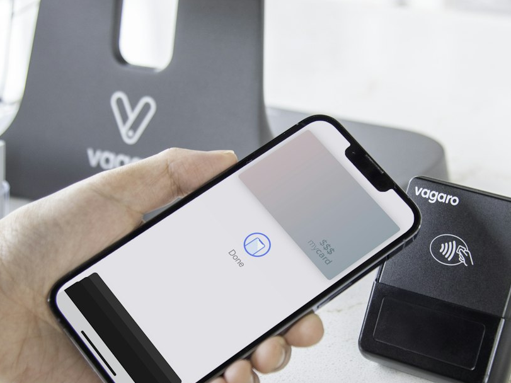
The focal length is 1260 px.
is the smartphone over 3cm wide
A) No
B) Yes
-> B
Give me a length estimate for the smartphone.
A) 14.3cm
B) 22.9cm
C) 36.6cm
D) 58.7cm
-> A
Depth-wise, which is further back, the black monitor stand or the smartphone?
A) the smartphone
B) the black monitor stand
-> B
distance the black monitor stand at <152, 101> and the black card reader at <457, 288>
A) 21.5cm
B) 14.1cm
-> A
